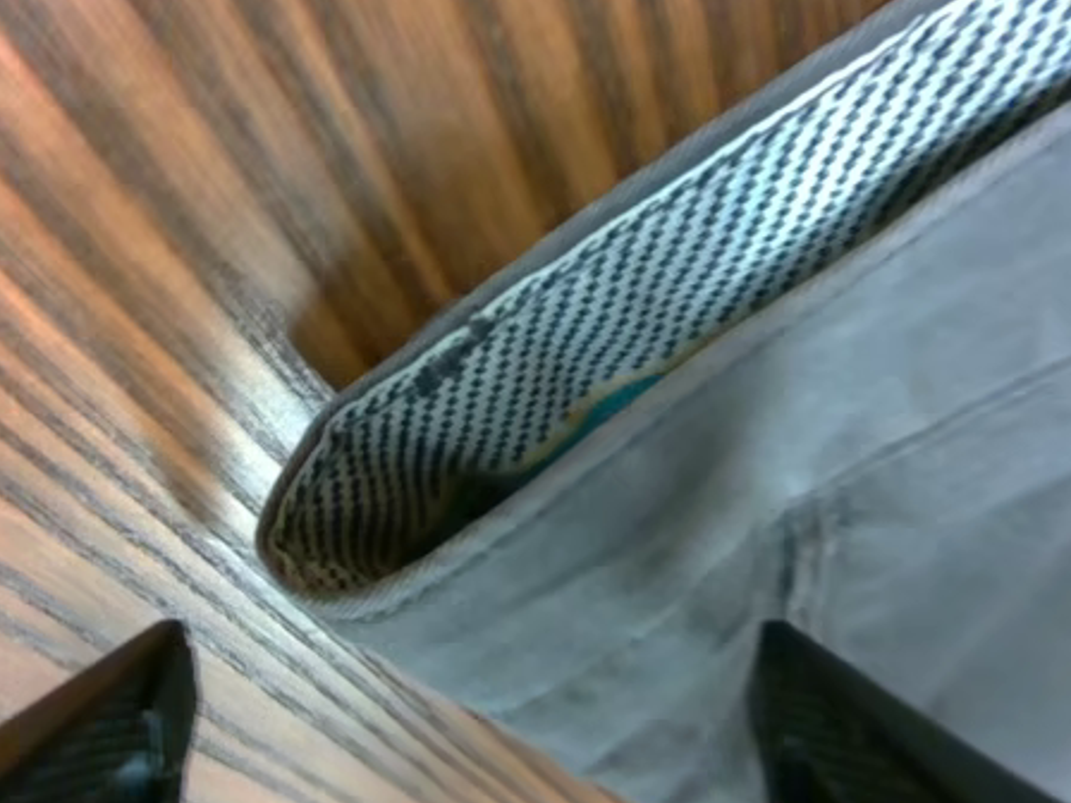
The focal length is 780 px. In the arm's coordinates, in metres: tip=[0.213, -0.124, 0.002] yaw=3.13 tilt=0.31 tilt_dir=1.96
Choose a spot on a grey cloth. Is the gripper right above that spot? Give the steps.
Grey cloth: at (926, 472)
Spot straight below the gripper: (472, 661)
Error right in the image ≈ 0.061 m
Error up in the image ≈ 0.014 m
Image right, in the arm's axes = (cos(yaw), sin(yaw)) = (cos(3.13), sin(3.13)) = (-1.000, 0.012)
Image up, in the arm's axes = (-sin(yaw), cos(yaw)) = (-0.012, -1.000)
Move = error right × image right + error up × image up = 0.061 × (-1.000, 0.012) + 0.014 × (-0.012, -1.000) = (-0.061, -0.013) m
Target = tip + move = (0.213, -0.124) + (-0.061, -0.013) = (0.152, -0.137) m
Distance to move = √((-0.061)² + (-0.013)²) = 0.062 m
Lined up (within 0.02 m)? 0.062 ≥ 0.02, so no
